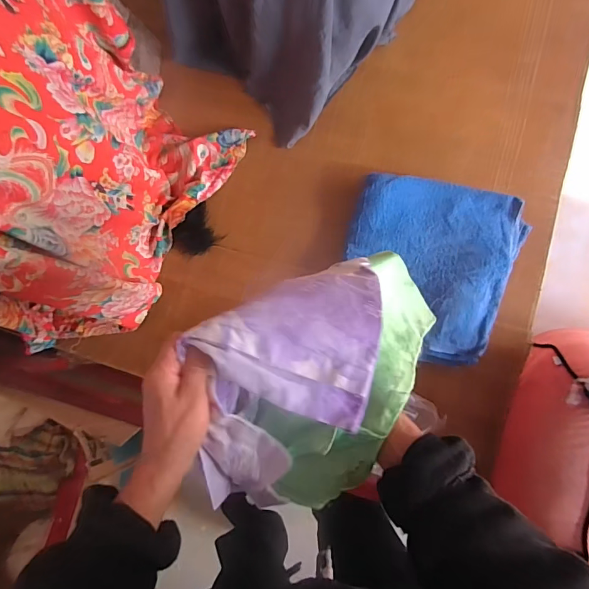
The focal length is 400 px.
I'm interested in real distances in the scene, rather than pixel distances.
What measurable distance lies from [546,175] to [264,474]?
0.856 m

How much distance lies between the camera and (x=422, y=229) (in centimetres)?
84.3

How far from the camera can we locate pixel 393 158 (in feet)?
2.931

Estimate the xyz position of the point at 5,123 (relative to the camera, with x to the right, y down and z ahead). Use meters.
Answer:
(-0.381, -0.226, 0.534)

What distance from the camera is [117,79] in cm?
78.5

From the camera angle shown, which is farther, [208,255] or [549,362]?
[208,255]

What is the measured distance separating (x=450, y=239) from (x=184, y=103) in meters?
0.717

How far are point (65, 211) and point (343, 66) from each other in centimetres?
61.6

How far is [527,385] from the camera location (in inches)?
28.67

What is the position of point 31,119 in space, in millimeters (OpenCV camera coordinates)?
(-371, -247, 570)

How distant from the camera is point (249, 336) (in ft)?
1.204

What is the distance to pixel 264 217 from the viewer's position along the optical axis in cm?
91.5

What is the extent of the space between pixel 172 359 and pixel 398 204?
0.630 meters

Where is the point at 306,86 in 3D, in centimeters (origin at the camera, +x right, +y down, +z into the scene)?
(2.4, -43.1, 83.9)

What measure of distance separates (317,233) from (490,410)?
526 millimetres

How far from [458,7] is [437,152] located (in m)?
0.351

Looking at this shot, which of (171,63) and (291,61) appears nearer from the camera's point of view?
(291,61)

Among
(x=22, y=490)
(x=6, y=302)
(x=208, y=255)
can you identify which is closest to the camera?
(x=6, y=302)

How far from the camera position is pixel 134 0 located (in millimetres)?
1080

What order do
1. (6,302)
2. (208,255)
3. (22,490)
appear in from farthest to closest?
(22,490) > (208,255) > (6,302)

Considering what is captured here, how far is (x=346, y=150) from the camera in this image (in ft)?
2.845

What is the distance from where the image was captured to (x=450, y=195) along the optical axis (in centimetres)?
84.0

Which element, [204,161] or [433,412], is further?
[204,161]
